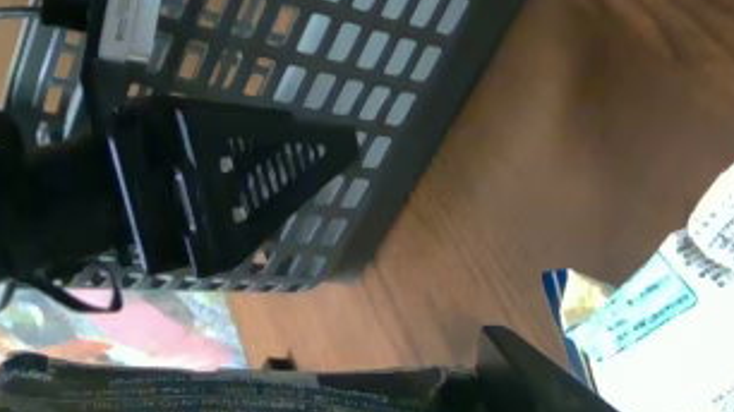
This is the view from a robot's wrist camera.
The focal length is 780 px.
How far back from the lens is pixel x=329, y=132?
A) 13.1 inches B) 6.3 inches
A
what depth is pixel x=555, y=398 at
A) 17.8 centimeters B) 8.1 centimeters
B
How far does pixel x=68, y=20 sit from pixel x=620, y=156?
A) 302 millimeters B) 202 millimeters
A
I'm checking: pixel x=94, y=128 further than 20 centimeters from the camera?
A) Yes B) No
A
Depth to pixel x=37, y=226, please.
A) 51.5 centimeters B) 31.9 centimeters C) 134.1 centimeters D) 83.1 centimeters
B
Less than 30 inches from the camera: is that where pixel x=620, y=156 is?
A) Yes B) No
A
